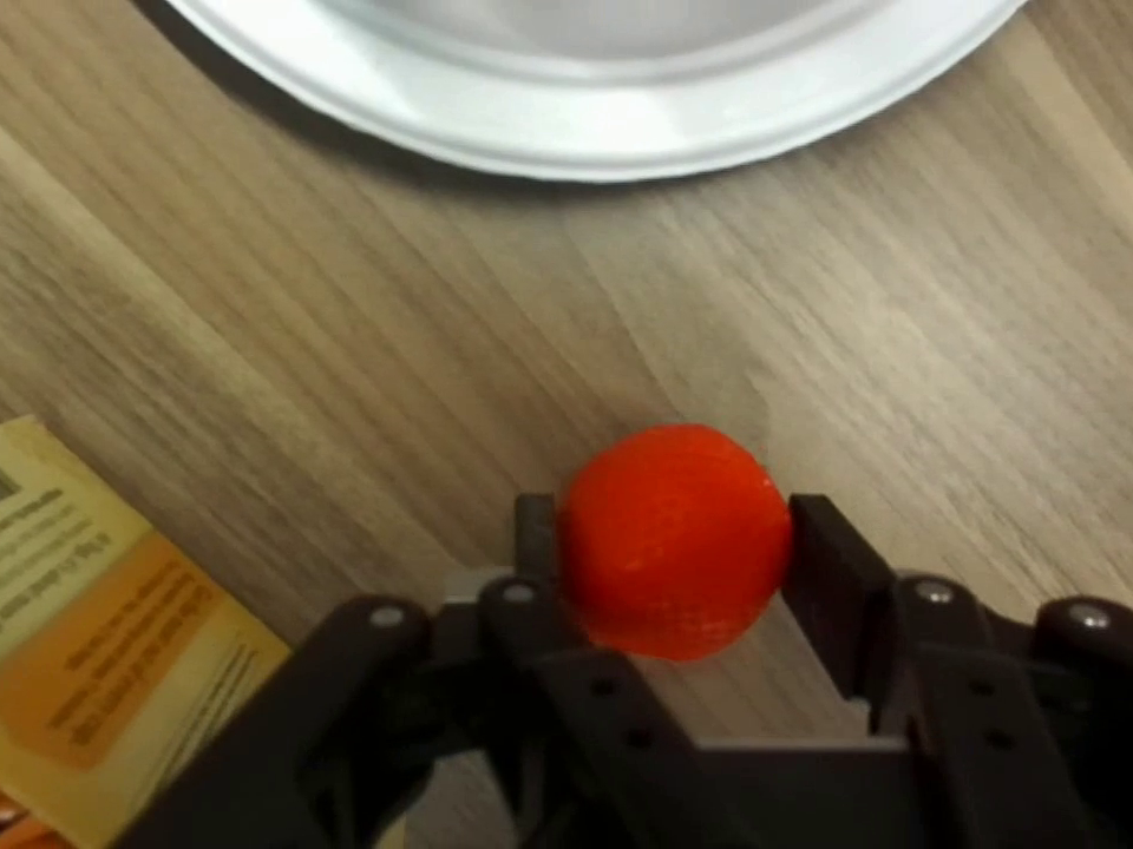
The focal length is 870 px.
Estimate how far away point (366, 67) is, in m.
0.151
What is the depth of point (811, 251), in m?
0.178
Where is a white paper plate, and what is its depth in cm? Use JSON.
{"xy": [557, 90], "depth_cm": 15.6}
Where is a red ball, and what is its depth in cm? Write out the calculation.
Position in the image: (673, 511)
Opposite edges: (669, 425), (682, 660)
Size in the image = sqrt((682 - 669)**2 + (660 - 425)**2) = 235 px
True size ~ 4.3 cm
Distance = focal length * true size / size in the image = 870 * 4.3 / 235 = 15.9 cm
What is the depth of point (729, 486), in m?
0.155
